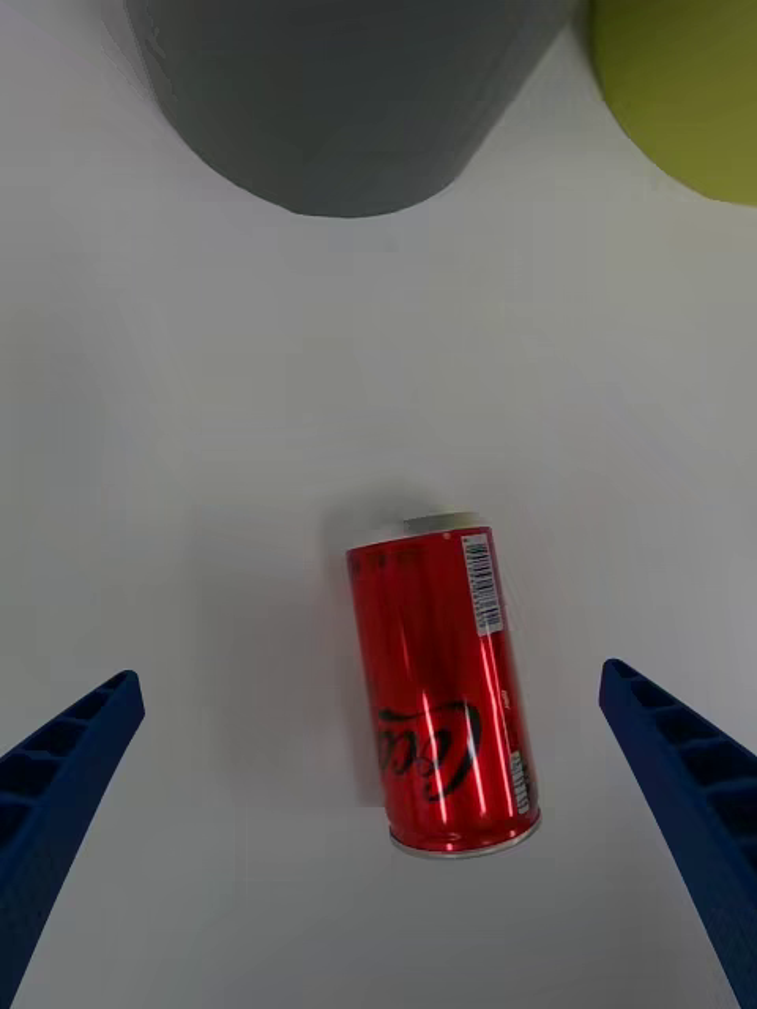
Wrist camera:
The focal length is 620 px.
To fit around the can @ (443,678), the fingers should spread 0.048 meters.
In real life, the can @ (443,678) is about 0.099 meters long.
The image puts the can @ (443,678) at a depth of 0.195 meters.
